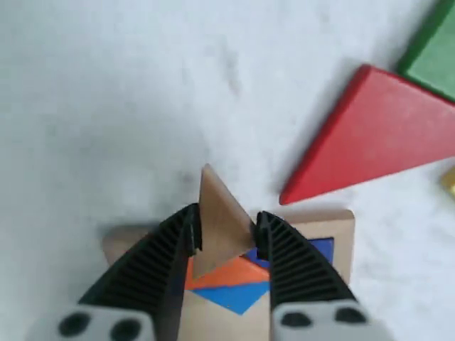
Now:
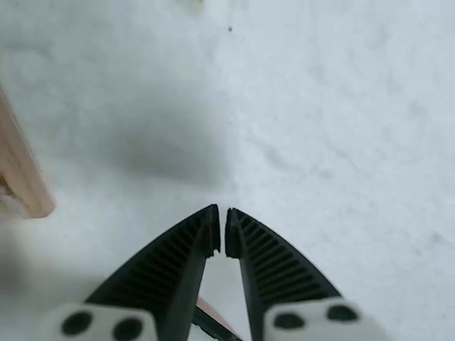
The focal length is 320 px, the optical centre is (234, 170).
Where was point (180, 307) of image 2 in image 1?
on the gripper
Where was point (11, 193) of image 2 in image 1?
out of view
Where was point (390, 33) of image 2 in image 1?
out of view
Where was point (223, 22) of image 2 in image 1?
out of view
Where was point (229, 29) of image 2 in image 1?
out of view
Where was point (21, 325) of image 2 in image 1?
out of view
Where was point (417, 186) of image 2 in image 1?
out of view
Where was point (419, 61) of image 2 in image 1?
out of view
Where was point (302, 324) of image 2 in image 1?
on the gripper
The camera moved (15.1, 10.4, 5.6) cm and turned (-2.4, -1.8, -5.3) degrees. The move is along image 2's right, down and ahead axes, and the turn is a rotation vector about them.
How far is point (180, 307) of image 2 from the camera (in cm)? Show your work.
In image 1: it moves with the camera, so can't triangulate
Estimated depth ≈ 9.0 cm
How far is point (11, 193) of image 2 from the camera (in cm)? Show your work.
In image 1: out of view, so can't triangulate
Estimated depth ≈ 14.3 cm
